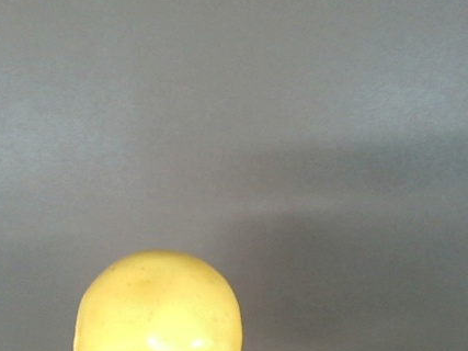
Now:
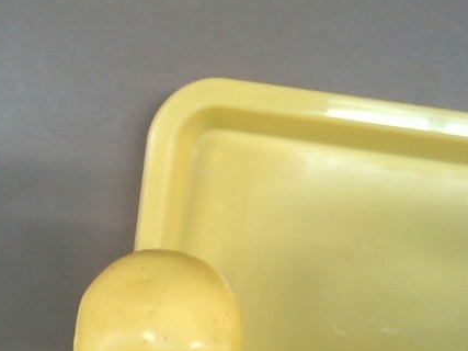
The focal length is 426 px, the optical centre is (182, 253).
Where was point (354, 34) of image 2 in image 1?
out of view
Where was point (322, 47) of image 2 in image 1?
out of view
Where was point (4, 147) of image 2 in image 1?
[430, 234]
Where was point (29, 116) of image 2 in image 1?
[454, 202]
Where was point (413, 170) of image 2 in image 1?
out of view
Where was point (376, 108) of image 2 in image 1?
out of view
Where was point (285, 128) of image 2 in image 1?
out of view
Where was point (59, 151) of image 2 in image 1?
out of view
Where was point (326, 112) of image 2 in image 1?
out of view
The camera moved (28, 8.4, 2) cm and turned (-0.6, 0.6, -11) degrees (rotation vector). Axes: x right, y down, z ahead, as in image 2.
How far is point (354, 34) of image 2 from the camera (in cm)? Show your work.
In image 1: out of view, so can't triangulate
Depth ~ 24.1 cm
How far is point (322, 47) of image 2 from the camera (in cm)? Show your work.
In image 1: out of view, so can't triangulate
Depth ~ 24.3 cm
